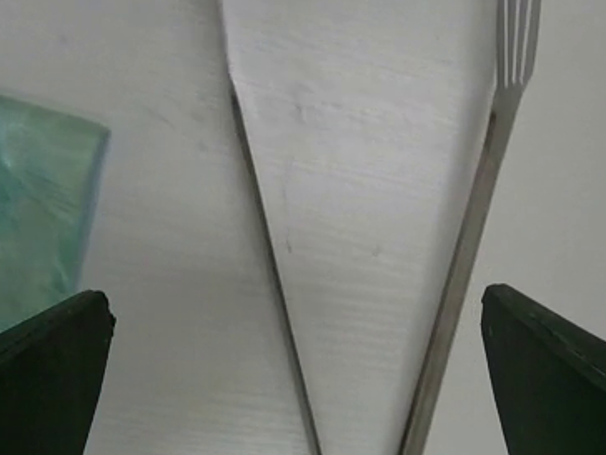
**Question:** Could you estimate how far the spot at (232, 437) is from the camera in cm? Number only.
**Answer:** 28.1

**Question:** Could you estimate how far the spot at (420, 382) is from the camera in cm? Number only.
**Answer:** 28.7

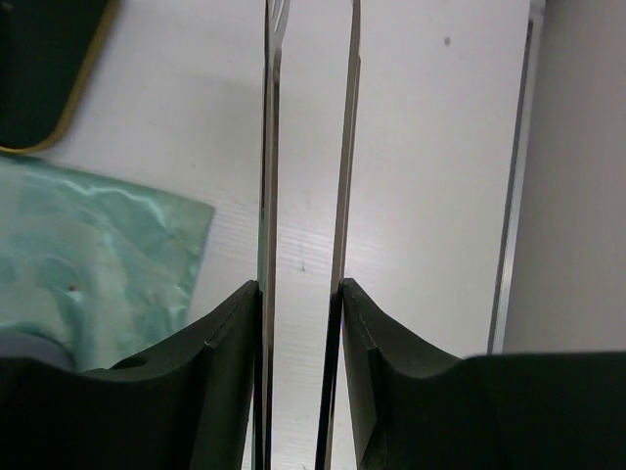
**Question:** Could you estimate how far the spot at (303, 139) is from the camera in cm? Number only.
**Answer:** 33.3

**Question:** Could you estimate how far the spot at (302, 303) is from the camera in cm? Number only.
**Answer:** 31.6

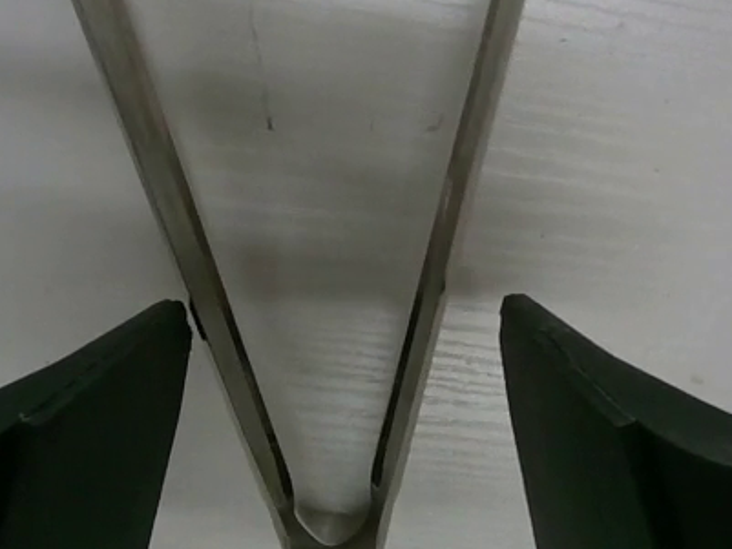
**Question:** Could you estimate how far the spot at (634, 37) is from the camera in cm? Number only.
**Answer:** 15.2

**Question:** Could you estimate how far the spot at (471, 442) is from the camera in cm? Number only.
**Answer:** 18.6

